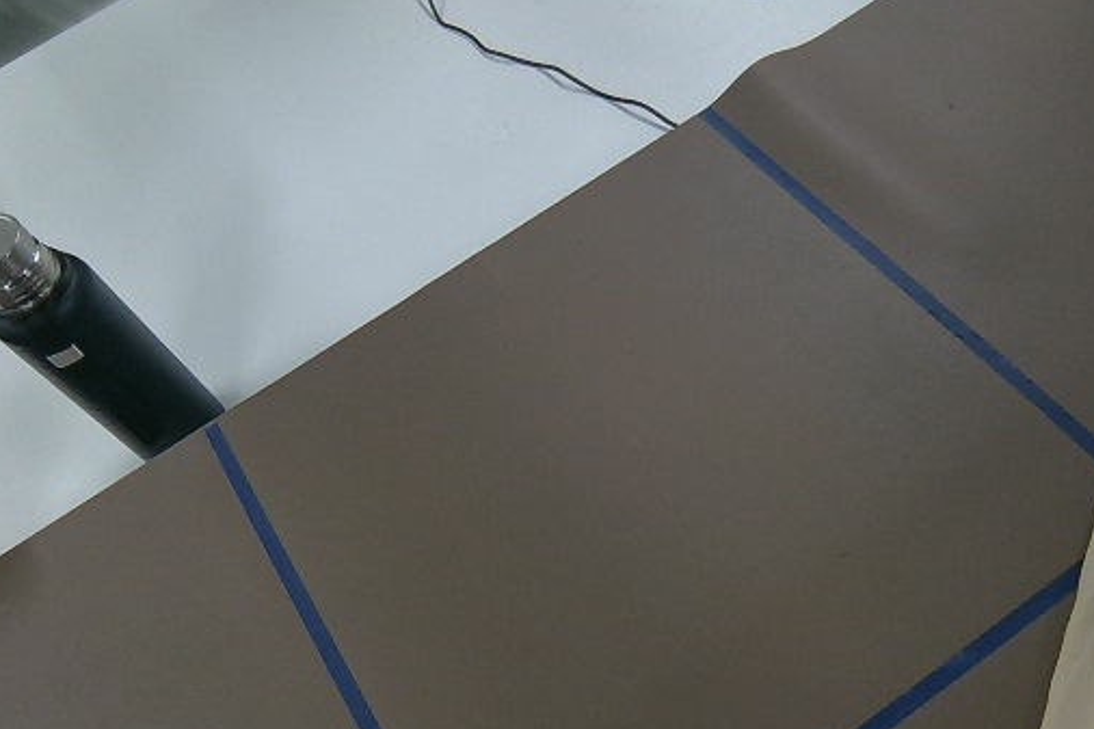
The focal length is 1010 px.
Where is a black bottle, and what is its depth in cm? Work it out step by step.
Location: (48, 303)
Edge pixels: (46, 375), (114, 293)
Size in the image = sqrt((114 - 46)**2 + (375 - 293)**2) = 107 px
Physical size ~ 6.6 cm
Distance = focal length * physical size / size in the image = 1010 * 6.6 / 107 = 62.3 cm
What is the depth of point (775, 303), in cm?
61.8
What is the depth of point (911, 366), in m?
0.581
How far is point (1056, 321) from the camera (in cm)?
57.7
